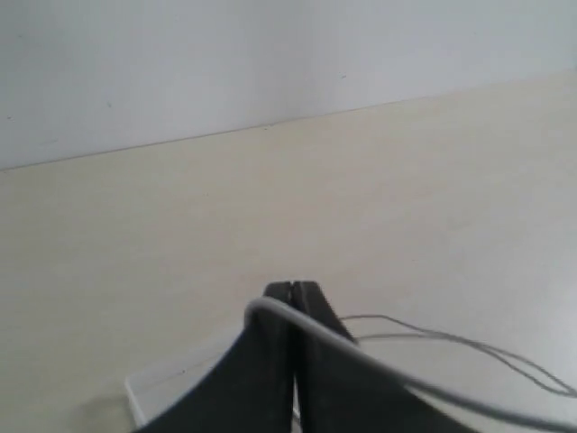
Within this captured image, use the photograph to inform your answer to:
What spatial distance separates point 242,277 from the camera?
11.30 inches

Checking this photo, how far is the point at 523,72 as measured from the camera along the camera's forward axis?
0.680 metres

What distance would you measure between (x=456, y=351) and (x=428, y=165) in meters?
0.218

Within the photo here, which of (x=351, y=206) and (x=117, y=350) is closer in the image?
(x=117, y=350)

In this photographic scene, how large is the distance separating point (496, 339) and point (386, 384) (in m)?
0.245

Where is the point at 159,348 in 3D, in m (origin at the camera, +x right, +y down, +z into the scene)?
(-0.068, 0.081, 0.238)

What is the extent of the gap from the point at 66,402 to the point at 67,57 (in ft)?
0.743

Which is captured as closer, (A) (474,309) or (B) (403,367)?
(B) (403,367)

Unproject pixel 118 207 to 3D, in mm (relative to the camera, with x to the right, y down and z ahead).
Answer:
(-122, 8, 324)

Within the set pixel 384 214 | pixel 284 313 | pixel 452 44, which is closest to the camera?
pixel 284 313

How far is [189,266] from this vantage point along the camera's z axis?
288 millimetres

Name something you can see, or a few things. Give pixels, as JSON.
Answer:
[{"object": "cable", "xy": [407, 378]}]

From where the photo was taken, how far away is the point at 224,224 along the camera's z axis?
326 millimetres

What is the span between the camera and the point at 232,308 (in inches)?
10.47

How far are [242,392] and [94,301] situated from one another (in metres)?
0.216

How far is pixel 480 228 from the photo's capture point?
370 mm

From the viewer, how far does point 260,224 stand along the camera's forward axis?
33.2cm

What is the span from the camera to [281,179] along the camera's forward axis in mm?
384
